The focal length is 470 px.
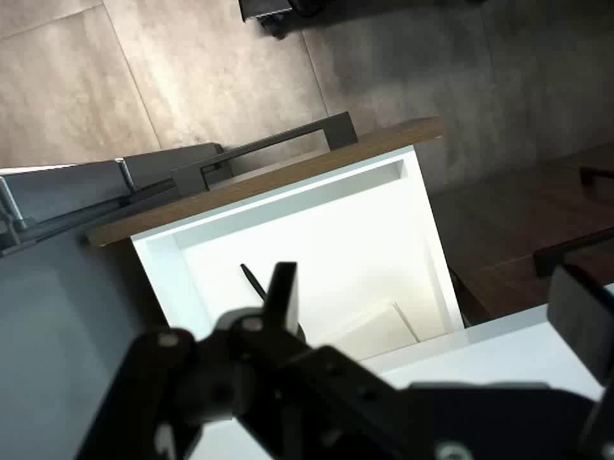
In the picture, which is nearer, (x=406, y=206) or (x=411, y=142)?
(x=411, y=142)

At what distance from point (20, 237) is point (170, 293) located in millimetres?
168

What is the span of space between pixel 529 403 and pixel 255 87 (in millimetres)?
1255

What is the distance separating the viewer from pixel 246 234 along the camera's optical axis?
0.577m

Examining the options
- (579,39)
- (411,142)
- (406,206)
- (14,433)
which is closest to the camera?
(14,433)

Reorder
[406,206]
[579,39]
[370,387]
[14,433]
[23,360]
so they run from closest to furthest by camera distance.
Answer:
[370,387], [14,433], [23,360], [406,206], [579,39]

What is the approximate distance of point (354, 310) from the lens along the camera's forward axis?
595 millimetres

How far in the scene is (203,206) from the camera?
1.577 feet

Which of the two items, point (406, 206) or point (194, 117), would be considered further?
point (194, 117)

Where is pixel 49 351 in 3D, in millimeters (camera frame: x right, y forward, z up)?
(-227, 428, -107)

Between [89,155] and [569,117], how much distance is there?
131.1cm

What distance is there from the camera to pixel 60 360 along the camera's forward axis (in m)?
0.439

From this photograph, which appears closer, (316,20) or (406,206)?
(406,206)

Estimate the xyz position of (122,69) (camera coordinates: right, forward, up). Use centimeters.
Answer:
(-48.1, 125.9, 42.1)

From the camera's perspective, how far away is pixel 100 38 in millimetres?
1244

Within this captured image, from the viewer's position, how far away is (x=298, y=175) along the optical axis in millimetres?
475

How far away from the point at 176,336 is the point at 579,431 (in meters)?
0.085

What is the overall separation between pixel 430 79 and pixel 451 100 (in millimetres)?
80

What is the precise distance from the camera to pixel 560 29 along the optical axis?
47.19 inches

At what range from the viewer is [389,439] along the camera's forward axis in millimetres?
71

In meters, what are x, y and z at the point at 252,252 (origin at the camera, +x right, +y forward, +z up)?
(-0.067, 0.583, -0.028)

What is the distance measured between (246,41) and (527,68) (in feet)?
2.453

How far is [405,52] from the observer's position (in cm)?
122.7
